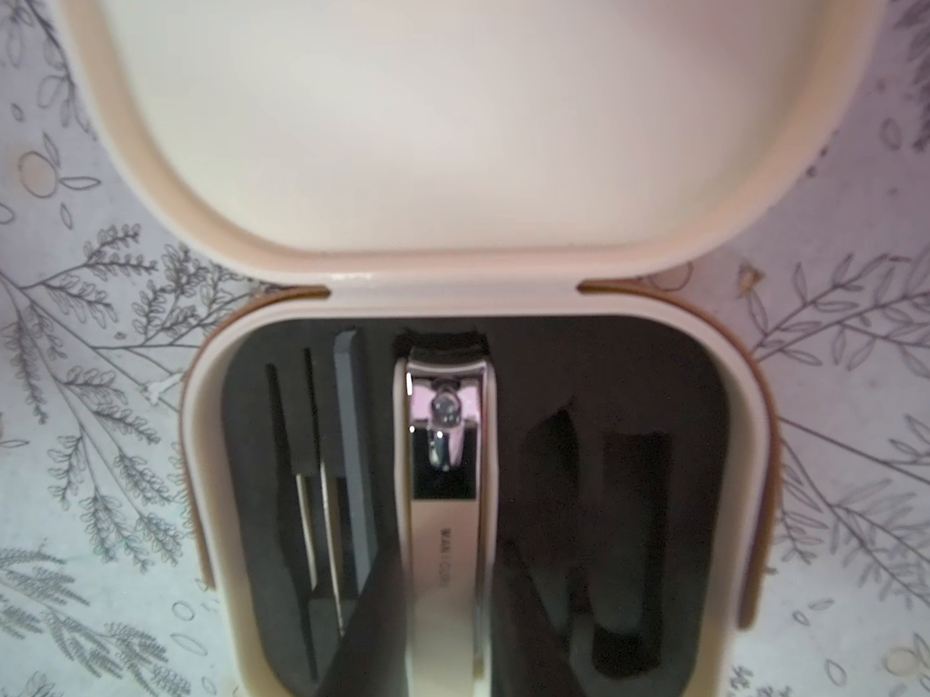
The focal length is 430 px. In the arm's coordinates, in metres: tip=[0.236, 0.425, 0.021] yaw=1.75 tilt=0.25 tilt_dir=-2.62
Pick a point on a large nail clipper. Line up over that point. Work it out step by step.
Large nail clipper: at (448, 484)
Going straight down, the gripper lands at: (449, 576)
Offset right in the image: about 0.000 m
Offset up in the image: about 0.023 m
Image right, in the arm's axes = (cos(yaw), sin(yaw)) = (cos(1.75), sin(1.75)) = (-0.178, 0.984)
Image up, in the arm's axes = (-sin(yaw), cos(yaw)) = (-0.984, -0.178)
Move = offset right * image right + offset up * image up = 0.000 * (-0.178, 0.984) + 0.023 * (-0.984, -0.178) = (-0.023, -0.004) m
Goal = tip + move = (0.236, 0.425) + (-0.023, -0.004) = (0.213, 0.421) m
Length of the move = sqrt((-0.023)^2 + (-0.004)^2) = 0.023 m
Already lined up (within 0.02 m)? 0.023 >= 0.02, so no
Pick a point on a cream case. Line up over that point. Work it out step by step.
Cream case: at (741, 458)
Going straight down, the gripper lands at: (449, 576)
Offset right in the image: about 0.061 m
Offset up in the image: about 0.027 m
Image right, in the arm's axes = (cos(yaw), sin(yaw)) = (cos(1.75), sin(1.75)) = (-0.178, 0.984)
Image up, in the arm's axes = (-sin(yaw), cos(yaw)) = (-0.984, -0.178)
Move = offset right * image right + offset up * image up = 0.061 * (-0.178, 0.984) + 0.027 * (-0.984, -0.178) = (-0.037, 0.055) m
Goal = tip + move = (0.236, 0.425) + (-0.037, 0.055) = (0.199, 0.480) m
Length of the move = sqrt((-0.037)^2 + 0.055^2) = 0.066 m
Already lined up (within 0.02 m)? 0.066 >= 0.02, so no
